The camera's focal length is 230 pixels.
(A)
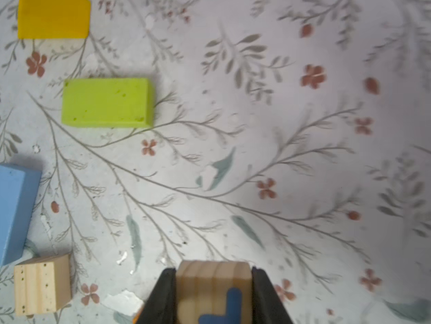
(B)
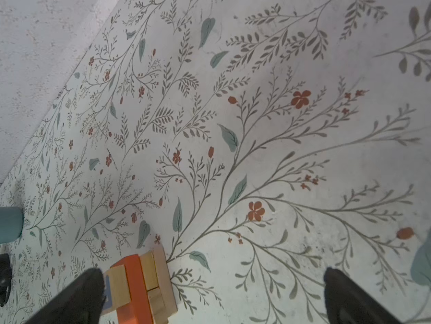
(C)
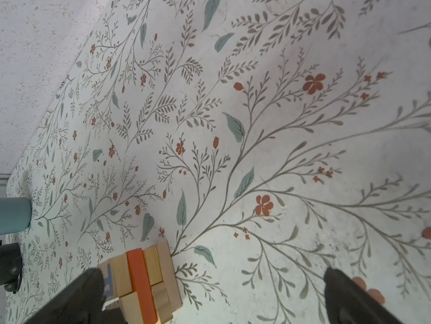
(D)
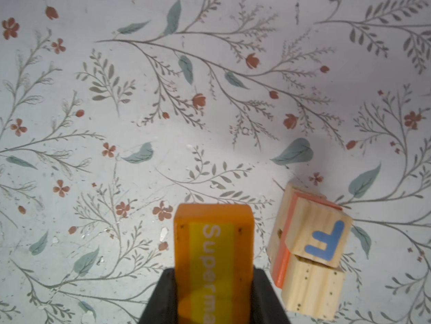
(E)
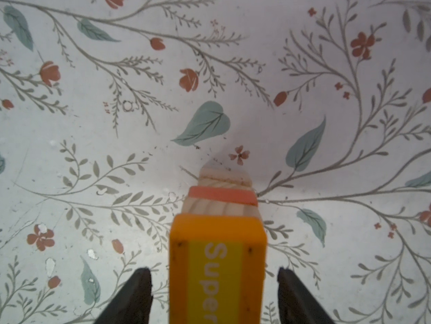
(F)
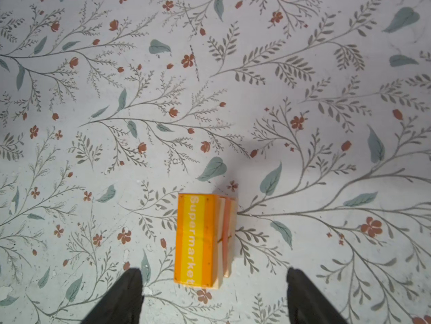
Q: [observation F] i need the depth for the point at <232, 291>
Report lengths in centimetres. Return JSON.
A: {"answer_cm": 22.4}
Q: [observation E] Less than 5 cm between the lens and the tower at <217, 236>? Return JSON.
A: {"answer": false}
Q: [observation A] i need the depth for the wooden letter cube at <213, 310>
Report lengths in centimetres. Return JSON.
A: {"answer_cm": 8.7}
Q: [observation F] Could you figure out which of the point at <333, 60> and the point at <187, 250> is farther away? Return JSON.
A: {"answer": "point at <333, 60>"}
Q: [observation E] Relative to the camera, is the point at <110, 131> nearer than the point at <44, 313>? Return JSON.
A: {"answer": true}
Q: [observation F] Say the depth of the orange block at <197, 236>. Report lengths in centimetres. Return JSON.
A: {"answer_cm": 16.3}
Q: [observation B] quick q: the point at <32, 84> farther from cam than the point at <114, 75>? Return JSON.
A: {"answer": true}
